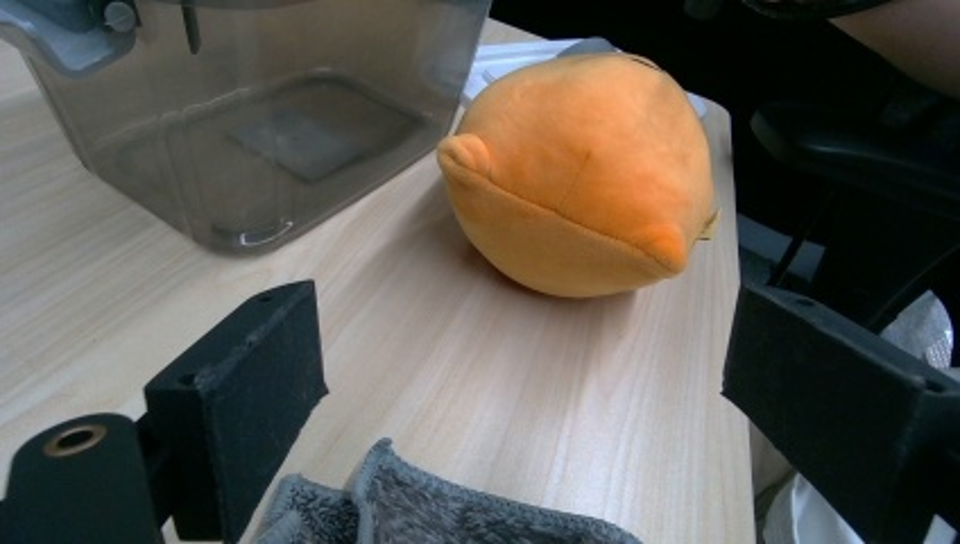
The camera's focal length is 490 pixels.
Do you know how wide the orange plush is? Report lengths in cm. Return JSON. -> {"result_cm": 12.1}
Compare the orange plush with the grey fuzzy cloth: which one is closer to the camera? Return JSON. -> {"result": "grey fuzzy cloth"}
